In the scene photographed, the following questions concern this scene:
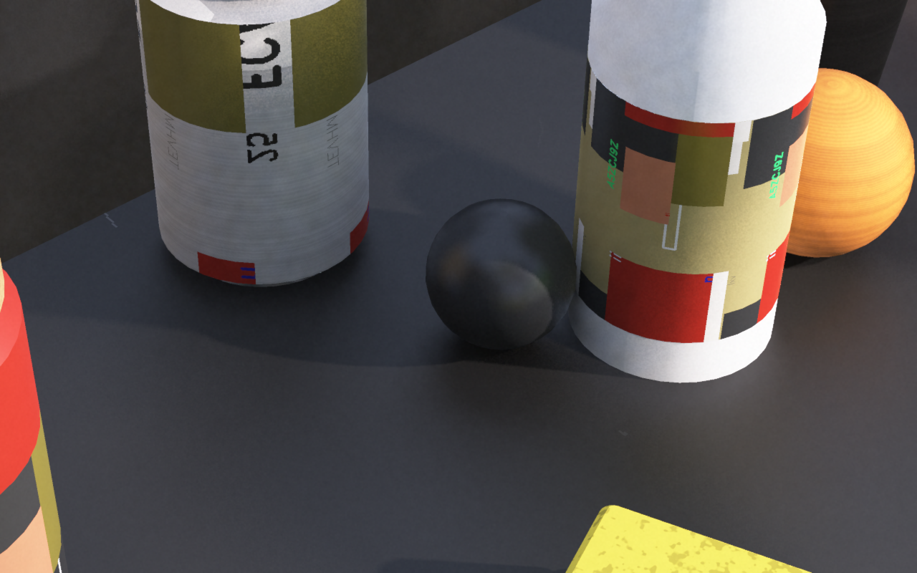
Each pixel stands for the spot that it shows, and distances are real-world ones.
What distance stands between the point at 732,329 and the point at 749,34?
9.4 cm

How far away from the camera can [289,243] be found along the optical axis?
523 mm

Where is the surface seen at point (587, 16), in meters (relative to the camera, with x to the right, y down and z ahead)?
(0.047, -0.099, 0.661)

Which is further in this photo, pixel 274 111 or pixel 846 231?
pixel 846 231

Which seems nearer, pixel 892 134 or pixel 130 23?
pixel 892 134

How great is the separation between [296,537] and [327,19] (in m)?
0.14

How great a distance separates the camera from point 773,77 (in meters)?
0.45

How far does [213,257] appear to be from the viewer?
527 mm

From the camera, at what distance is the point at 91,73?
3.031 feet

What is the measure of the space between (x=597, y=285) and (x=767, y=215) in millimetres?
52

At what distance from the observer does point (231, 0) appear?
47.4 centimetres

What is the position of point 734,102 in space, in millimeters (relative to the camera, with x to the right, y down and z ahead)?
(69, -46, 450)

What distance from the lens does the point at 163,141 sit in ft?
1.68

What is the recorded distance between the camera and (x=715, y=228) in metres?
0.47

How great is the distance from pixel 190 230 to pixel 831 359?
0.620 ft

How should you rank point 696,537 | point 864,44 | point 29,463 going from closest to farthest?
point 29,463
point 696,537
point 864,44

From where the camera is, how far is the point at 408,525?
46.6 centimetres

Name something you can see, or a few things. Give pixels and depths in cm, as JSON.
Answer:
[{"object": "ball", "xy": [501, 273], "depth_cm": 49.1}]
